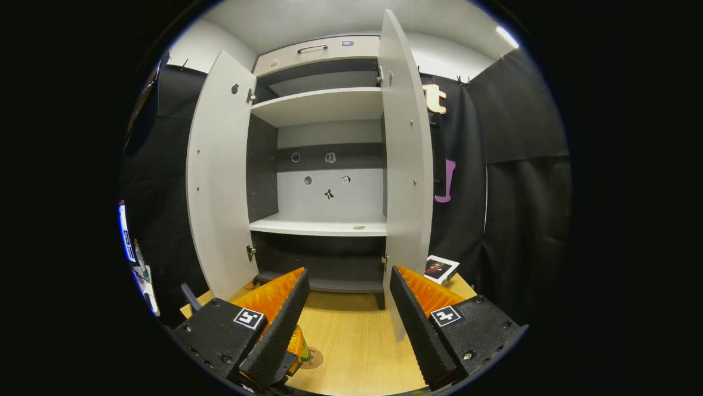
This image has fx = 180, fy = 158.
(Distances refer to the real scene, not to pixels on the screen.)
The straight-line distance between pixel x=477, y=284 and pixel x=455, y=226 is 62.5 cm.
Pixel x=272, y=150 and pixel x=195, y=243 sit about 56.7 cm from each other.
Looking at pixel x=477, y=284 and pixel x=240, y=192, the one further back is pixel x=477, y=284.
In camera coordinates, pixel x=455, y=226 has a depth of 103.3 cm.
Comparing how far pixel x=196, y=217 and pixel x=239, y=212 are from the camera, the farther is pixel x=239, y=212.
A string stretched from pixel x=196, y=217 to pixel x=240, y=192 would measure 22.2 cm.
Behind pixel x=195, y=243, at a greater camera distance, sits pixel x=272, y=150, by 41.6 cm.
